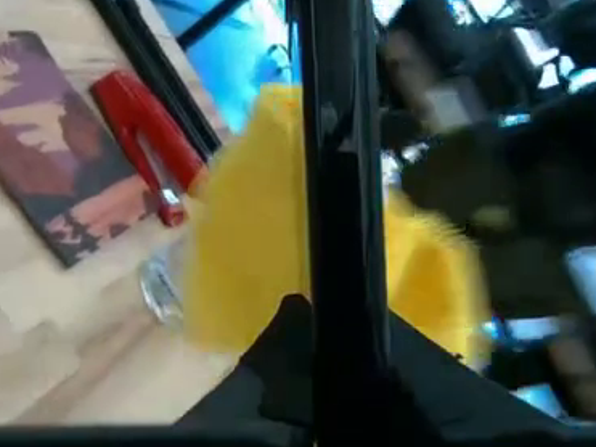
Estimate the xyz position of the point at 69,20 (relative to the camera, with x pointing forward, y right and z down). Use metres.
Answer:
(0.646, -0.285, -0.253)

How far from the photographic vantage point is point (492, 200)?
19.9 cm

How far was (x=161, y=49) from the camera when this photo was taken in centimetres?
79.4

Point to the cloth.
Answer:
(253, 230)

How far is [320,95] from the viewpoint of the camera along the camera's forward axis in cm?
7.6

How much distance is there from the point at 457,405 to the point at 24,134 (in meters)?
0.494

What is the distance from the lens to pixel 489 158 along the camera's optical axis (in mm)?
198

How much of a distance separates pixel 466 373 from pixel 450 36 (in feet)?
0.549

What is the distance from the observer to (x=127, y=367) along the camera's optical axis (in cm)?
43.6

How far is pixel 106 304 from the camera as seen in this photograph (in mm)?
453

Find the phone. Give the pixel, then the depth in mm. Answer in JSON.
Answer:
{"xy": [333, 132], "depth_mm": 76}

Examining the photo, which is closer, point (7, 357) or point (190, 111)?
point (7, 357)

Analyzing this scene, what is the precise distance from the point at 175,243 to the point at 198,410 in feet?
1.780

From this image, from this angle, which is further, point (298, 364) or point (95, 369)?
point (95, 369)

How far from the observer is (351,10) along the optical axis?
0.075 metres

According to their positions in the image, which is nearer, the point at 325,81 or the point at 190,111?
the point at 325,81

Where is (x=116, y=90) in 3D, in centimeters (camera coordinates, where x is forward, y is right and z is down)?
(59.4, -20.8, -15.1)

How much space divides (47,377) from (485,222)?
0.324 meters

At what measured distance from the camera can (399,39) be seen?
21.3 cm
